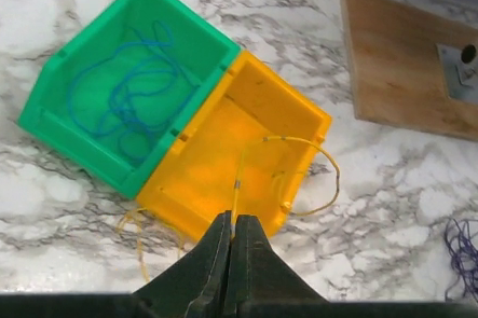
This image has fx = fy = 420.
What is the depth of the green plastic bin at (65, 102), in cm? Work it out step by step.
Actual span ≈ 18.2 cm
Edges: (70, 158), (182, 3)
Span in pixels = √((182 − 70)² + (158 − 3)²) = 191 px
Distance from the camera = focal length × actual span / span in pixels = 420 × 18.2 / 191 = 40.0 cm
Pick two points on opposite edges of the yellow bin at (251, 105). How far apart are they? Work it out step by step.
Actual span ≈ 18.1 cm
Edges: (190, 237), (295, 90)
Span in pixels = √((295 − 190)² + (237 − 90)²) = 181 px
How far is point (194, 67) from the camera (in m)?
0.47
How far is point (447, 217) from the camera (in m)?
0.58
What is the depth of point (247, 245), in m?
0.11
